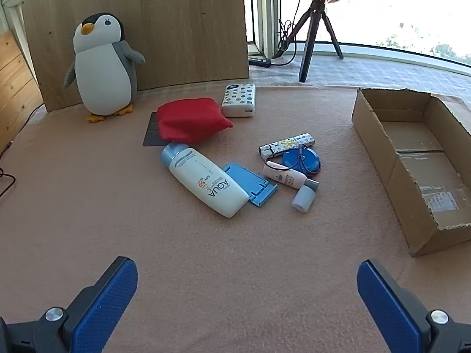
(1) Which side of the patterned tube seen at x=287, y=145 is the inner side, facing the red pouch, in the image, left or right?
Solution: Left
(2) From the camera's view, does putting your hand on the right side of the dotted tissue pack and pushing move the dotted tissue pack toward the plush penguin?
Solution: Yes
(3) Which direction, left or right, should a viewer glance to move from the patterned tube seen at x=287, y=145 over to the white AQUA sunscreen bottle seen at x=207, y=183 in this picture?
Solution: Left
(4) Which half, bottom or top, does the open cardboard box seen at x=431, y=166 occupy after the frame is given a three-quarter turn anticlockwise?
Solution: Bottom
